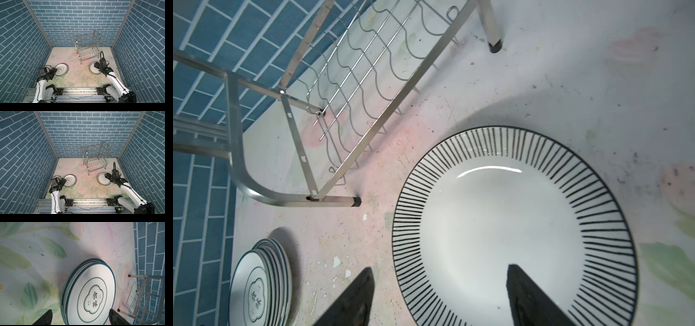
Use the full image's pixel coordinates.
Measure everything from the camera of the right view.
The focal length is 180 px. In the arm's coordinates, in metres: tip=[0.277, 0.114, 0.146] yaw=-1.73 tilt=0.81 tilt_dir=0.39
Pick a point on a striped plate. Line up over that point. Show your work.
Striped plate: at (511, 225)
Spot straight below the gripper: (490, 240)
Error right in the picture ≈ 0.023 m
Error up in the picture ≈ 0.015 m
Picture right, in the arm's axes = (cos(yaw), sin(yaw)) = (cos(-1.73), sin(-1.73)) = (-0.159, -0.987)
Picture up, in the arm's axes = (-sin(yaw), cos(yaw)) = (0.987, -0.159)
Move = error right · picture right + error up · picture up = 0.023 · (-0.159, -0.987) + 0.015 · (0.987, -0.159) = (0.011, -0.025) m
Target = tip + move = (0.277, 0.114) + (0.011, -0.025) = (0.288, 0.089) m
Length of the move = √(0.011² + (-0.025)²) = 0.027 m
Lined up already (within 0.02 m)? 0.027 ≥ 0.02, so no
